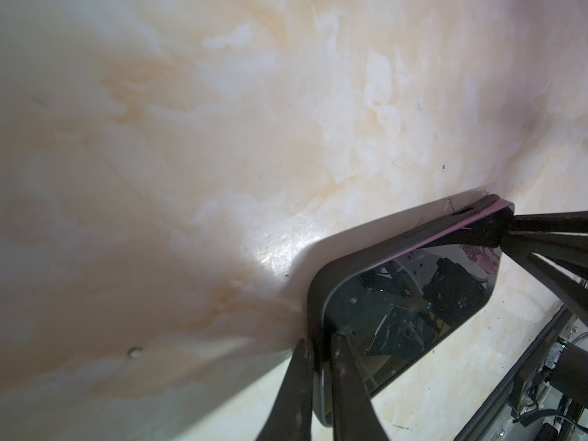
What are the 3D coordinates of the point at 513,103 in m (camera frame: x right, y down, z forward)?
(0.132, -0.066, 0.135)

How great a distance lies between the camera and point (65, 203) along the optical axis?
59 mm

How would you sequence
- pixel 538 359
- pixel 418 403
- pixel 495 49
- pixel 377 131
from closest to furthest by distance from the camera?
1. pixel 377 131
2. pixel 495 49
3. pixel 418 403
4. pixel 538 359

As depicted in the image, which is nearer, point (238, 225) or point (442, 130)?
point (238, 225)

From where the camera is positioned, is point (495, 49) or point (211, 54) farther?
point (495, 49)

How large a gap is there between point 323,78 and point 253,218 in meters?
0.046

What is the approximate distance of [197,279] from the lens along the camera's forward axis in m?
0.077

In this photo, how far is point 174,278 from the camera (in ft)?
0.242

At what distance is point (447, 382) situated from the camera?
191 mm

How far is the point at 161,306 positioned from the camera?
0.074 m

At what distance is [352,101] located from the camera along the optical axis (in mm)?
84

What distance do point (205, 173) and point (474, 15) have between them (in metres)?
0.131

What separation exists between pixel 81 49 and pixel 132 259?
0.043 metres

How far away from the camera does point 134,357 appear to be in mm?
75

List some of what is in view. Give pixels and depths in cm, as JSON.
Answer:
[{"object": "case", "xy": [316, 292], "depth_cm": 9.3}]

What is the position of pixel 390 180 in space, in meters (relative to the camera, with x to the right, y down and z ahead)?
(0.041, -0.016, 0.103)

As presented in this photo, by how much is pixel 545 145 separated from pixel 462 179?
116 millimetres

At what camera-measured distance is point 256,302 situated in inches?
3.48
